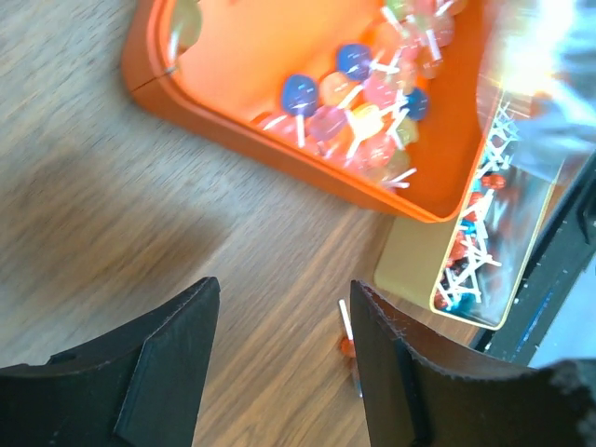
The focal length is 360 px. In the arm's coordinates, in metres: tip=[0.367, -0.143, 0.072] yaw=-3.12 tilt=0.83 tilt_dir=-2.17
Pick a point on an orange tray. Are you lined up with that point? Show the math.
Orange tray: pixel (226, 79)
Spot straight below the gripper: (228, 252)
Offset right in the image ≈ 0.000 m
Offset up in the image ≈ 0.089 m
Image right, in the arm's axes = (cos(yaw), sin(yaw)) = (cos(-3.12), sin(-3.12)) = (-1.000, -0.022)
Image up, in the arm's axes = (-sin(yaw), cos(yaw)) = (0.022, -1.000)
Move = offset right × image right + offset up × image up = 0.000 × (-1.000, -0.022) + 0.089 × (0.022, -1.000) = (0.002, -0.089) m
Goal = tip + move = (0.367, -0.143) + (0.002, -0.089) = (0.369, -0.232) m
Length of the move = √(0.002² + (-0.089)²) = 0.089 m
Lined up (within 0.02 m)? 0.089 ≥ 0.02, so no
